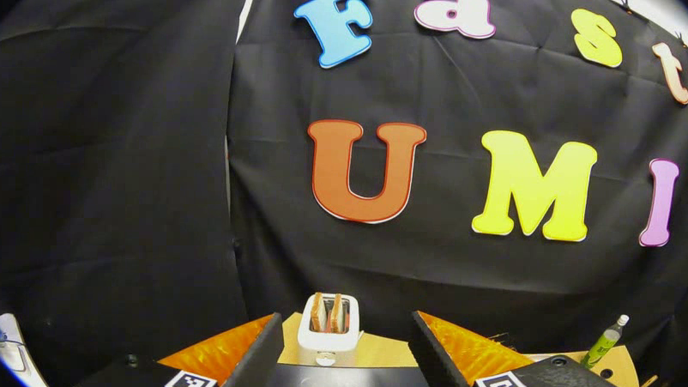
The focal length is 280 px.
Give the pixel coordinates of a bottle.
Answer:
(605, 341)

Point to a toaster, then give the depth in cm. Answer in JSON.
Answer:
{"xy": [328, 323], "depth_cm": 50.7}

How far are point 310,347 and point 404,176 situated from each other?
480 mm

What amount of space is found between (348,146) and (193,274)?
0.633 m

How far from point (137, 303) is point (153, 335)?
151 millimetres

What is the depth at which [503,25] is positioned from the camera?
1.621ft

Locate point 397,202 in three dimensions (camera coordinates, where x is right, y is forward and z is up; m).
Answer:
(0.133, 0.669, -0.024)

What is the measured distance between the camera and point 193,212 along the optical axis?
2.323 feet

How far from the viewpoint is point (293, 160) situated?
2.425ft

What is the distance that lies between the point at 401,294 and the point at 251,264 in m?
0.478

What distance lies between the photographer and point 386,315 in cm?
70.4

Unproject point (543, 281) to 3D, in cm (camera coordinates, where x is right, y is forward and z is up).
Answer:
(52.6, 54.7, -26.3)

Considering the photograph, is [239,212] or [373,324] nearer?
[373,324]

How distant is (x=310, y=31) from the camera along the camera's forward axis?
674 mm

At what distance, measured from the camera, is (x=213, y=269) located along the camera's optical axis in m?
0.762

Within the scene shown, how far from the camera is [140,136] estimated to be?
0.571m

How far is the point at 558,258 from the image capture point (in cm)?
53.3

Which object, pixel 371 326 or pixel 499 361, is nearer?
pixel 499 361

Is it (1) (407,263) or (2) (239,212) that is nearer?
(1) (407,263)
